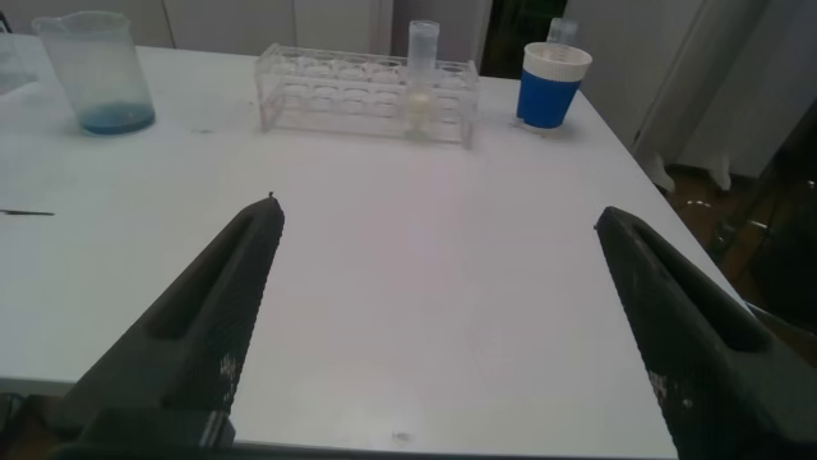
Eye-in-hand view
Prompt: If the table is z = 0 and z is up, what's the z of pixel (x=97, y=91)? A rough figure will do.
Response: 2 in

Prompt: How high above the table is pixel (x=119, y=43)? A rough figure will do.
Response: 3 in

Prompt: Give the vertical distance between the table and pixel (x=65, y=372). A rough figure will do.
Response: 0 in

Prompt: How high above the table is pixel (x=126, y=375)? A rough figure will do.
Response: 6 in

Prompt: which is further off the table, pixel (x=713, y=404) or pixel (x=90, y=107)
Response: Pixel (x=713, y=404)

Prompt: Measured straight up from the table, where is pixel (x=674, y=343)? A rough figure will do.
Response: 6 in

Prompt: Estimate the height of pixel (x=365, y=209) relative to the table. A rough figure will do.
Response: 0 in

